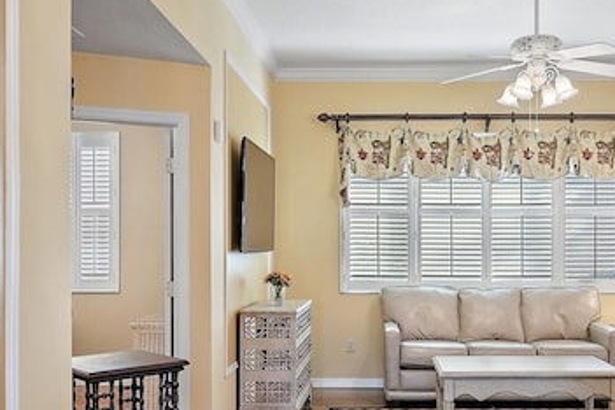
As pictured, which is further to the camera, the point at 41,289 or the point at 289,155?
the point at 289,155

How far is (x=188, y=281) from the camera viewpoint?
4.49m

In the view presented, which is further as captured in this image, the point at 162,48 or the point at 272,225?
the point at 272,225

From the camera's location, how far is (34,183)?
210 cm

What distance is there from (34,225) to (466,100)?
17.6 ft

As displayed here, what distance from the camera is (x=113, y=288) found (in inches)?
253

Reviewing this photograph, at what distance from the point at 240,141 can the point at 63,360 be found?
3219 millimetres

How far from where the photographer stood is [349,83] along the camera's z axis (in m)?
6.95

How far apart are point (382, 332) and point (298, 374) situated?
167 centimetres

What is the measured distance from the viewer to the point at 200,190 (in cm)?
453

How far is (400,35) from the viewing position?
582 cm

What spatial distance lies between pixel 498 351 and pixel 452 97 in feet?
7.71

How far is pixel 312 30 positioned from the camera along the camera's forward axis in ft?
18.8

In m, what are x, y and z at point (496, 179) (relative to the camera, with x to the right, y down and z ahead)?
(1.69, -0.23, 6.74)

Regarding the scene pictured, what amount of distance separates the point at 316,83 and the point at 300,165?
29.8 inches

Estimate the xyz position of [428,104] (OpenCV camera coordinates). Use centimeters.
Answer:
(110, -91, 690)

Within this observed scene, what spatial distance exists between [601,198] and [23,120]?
5797 millimetres

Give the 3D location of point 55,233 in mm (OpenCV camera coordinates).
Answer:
(-717, 85, 2242)

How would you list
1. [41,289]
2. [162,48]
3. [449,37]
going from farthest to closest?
1. [449,37]
2. [162,48]
3. [41,289]

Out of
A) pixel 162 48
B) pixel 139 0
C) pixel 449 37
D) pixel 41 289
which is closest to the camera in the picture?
pixel 41 289

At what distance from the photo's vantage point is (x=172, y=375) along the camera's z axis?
300 centimetres

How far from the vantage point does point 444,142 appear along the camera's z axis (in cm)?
679

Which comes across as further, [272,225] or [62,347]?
[272,225]
